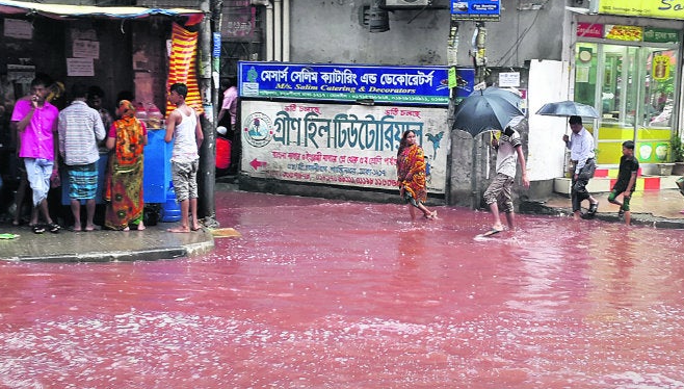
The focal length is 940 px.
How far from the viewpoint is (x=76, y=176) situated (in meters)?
11.4

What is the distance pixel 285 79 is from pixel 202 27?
192 inches

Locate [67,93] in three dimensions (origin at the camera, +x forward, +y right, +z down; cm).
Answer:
(1282, -376, -139)

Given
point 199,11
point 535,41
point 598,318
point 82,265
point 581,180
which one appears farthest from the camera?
point 535,41

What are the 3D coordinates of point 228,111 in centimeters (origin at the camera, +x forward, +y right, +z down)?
(1922, -233, -169)

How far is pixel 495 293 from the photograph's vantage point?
9.38 m

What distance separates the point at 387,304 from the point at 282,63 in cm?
931

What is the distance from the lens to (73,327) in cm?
776

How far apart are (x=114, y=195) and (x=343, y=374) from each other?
5.93 meters

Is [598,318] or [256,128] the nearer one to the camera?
[598,318]

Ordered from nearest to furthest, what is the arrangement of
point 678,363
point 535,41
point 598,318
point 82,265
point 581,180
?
point 678,363 → point 598,318 → point 82,265 → point 581,180 → point 535,41

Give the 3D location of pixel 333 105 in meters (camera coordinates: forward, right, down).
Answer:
(16.95, -0.16, -1.60)

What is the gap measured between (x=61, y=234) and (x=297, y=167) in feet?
21.3

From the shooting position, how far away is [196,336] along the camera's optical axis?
7.59 metres

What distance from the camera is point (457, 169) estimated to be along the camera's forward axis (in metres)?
15.9

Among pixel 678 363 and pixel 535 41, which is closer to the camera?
pixel 678 363

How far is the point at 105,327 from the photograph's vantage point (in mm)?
7793

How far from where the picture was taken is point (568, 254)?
11.7m

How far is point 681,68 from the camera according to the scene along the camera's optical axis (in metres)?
19.3

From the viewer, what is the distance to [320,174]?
17203mm

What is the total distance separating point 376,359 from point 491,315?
181cm

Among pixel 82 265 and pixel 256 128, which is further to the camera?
pixel 256 128

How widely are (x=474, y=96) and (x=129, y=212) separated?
4962 mm
